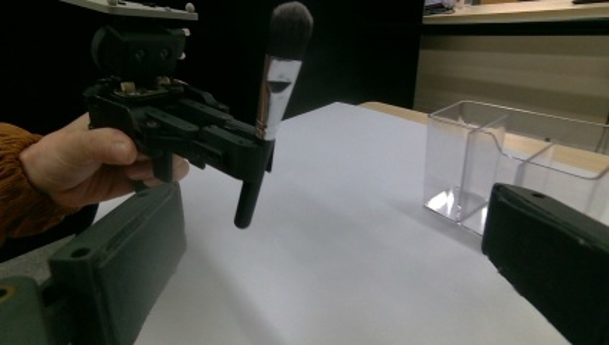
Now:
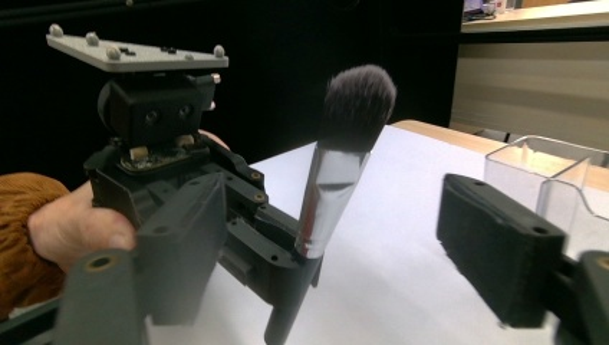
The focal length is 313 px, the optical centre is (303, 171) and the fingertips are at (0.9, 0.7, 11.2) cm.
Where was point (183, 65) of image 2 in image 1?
[163, 14]
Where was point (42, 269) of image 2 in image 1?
[35, 197]
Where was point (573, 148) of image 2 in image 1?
[496, 109]
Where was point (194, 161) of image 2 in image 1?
[172, 96]
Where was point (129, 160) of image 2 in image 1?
[121, 90]
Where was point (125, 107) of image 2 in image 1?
[119, 44]
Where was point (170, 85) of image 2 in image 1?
[153, 31]
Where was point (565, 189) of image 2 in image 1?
[485, 137]
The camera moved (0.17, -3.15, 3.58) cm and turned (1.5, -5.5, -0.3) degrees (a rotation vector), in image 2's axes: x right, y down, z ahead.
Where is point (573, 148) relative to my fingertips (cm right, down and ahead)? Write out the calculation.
In image 1: (496, 109)
Lens distortion: small
With the camera's turn undone = (496, 109) rotated by (-1.5, 5.5, 0.3) degrees = (539, 115)
Parallax in x = 539 - 573 = -34 px
Pixels from centre = 539 - 303 = 236 px
Depth = (focal length * move right - pixels from centre * move ahead) / parallax = (313 * 0.17 - 236 * 3.58) / (-34) = (53.21 - 844.88) / (-34) = -791.67 / (-34) = 23.3 cm
Right of the camera ~ 20.3 cm
Down from the camera ~ -1.7 cm
Offset = (right, down, depth) - fingertips = (20.3, -1.7, 23.3) - (0.9, 0.7, 11.2) = (19.4, -2.4, 12.1) cm
Would closing now pinch that exact spot? no
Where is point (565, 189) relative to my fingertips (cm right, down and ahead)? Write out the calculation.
In image 1: (485, 137)
Lens distortion: small
With the camera's turn undone = (485, 137) rotated by (-1.5, 5.5, 0.3) degrees = (527, 144)
Parallax in y = 144 - 189 = -45 px
Pixels from centre = 144 - 171 = -27 px
Depth = (focal length * move down - pixels from centre * move ahead) / parallax = (313 * (-3.15) - (-27) * 3.58) / (-45) = (-985.95 - (-96.66)) / (-45) = -889.29 / (-45) = 19.8 cm
Right of the camera = (x - centre x) * depth / focal length = (565 - 303) * 19.8 / 313 = 16.6 cm
Down from the camera = (y - centre y) * depth / focal length = (189 - 171) * 19.8 / 313 = 1.1 cm
Offset = (right, down, depth) - fingertips = (16.6, 1.1, 19.8) - (0.9, 0.7, 11.2) = (15.7, 0.4, 8.6) cm
Would closing now pinch that exact spot? no
